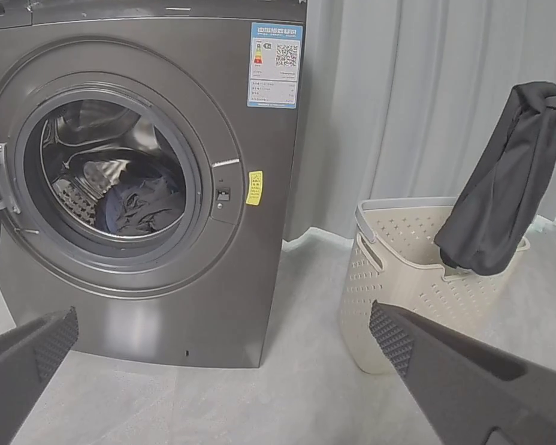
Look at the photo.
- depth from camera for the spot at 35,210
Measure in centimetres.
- Roughly 43.9cm.
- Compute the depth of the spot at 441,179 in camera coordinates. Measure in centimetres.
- 117.8cm or so.
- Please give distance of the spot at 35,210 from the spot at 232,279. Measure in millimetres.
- I get 372mm.
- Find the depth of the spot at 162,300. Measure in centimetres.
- It's roughly 56.1cm from the lens.
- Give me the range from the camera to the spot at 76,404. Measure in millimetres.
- Approximately 554mm.
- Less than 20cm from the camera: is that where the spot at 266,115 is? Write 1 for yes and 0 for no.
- 0
